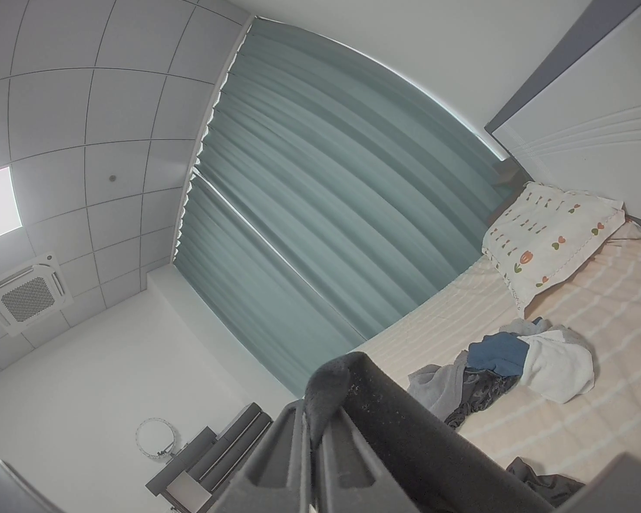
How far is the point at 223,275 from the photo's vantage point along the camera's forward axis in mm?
2623

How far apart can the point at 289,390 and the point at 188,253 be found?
7.909 feet

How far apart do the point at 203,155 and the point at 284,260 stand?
1.461m

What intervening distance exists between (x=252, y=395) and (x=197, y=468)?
1137 millimetres

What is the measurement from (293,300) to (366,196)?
121.8 cm

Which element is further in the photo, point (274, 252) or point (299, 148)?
point (274, 252)

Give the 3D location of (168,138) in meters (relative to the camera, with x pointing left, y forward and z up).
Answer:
(1.428, 1.789, 1.181)

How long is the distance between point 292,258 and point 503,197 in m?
1.705

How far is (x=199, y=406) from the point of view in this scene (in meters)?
2.266

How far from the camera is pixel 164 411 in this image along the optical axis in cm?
199.5

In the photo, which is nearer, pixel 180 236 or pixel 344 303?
pixel 344 303

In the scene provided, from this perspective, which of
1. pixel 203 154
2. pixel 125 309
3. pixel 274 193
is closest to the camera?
pixel 274 193

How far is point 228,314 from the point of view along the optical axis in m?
2.851

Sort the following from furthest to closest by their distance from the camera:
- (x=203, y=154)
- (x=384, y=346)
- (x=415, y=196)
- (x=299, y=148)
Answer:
(x=203, y=154), (x=299, y=148), (x=415, y=196), (x=384, y=346)

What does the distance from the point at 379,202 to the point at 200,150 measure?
6.434ft

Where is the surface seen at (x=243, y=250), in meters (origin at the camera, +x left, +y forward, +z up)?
(0.818, 2.323, 0.077)

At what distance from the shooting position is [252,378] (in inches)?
104.88

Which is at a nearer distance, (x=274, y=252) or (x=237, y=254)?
(x=274, y=252)

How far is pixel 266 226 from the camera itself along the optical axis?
2.082 metres

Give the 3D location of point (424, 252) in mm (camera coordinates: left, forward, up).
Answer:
(-741, 1540, 40)

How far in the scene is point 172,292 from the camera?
2833 mm

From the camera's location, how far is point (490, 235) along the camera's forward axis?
0.930m

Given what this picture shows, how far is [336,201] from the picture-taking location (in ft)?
5.631
